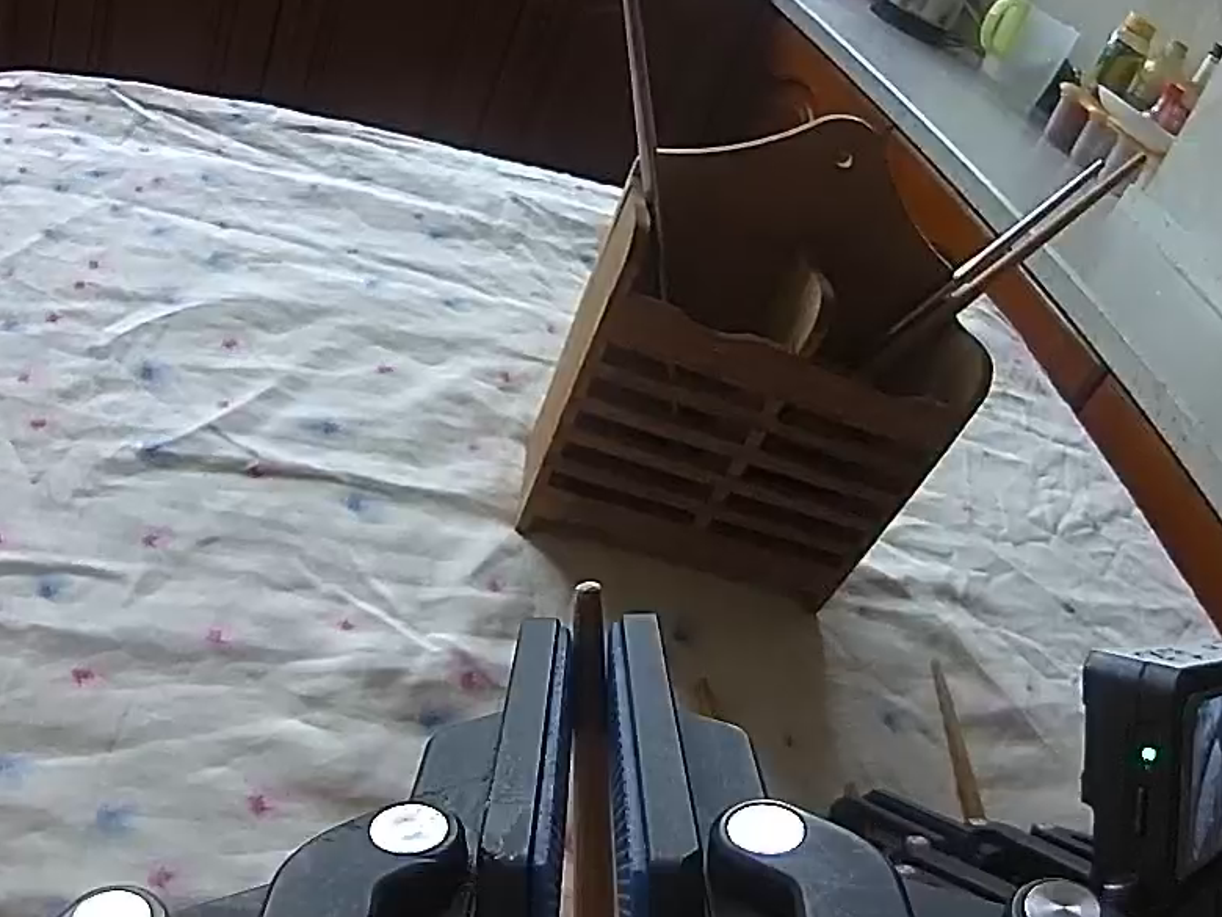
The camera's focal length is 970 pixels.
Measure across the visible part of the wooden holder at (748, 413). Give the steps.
True size ≈ 19.0 cm
Edge pixels: (701, 568), (864, 122)
Size in the image = sqrt((864 - 701)^2 + (568 - 122)^2) = 475 px
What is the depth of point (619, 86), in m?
1.46
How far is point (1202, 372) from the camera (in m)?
0.72
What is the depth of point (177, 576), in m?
0.31
